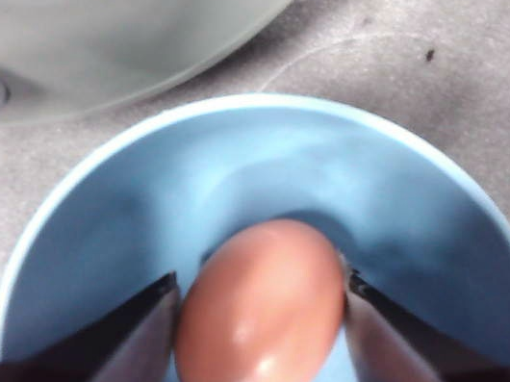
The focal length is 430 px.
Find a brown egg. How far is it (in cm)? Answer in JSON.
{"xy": [261, 316], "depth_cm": 10.7}
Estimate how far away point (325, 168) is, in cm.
12.0
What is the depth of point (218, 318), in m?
0.109
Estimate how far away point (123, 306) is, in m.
0.104
